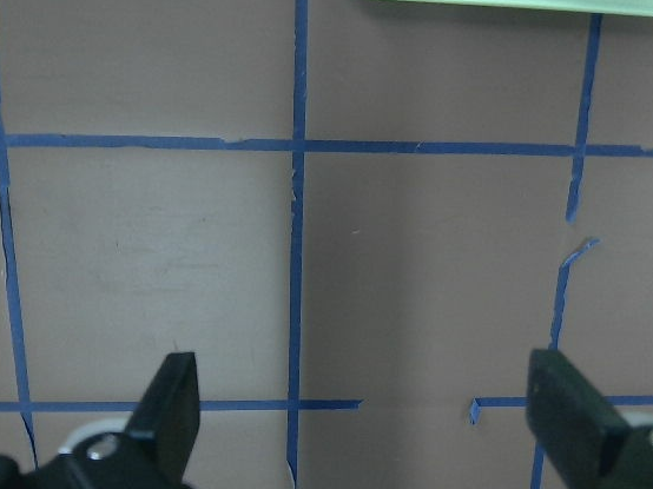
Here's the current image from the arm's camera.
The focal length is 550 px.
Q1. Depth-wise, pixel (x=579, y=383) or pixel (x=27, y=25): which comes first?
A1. Pixel (x=579, y=383).

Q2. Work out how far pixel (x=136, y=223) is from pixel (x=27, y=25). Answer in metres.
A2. Roughly 0.168 meters.

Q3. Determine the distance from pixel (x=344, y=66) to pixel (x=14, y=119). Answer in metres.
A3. Roughly 0.261 meters.

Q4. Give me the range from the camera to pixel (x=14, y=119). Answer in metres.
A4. Roughly 0.425 meters.

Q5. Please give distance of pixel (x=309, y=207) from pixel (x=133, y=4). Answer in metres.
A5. Roughly 0.205 meters.

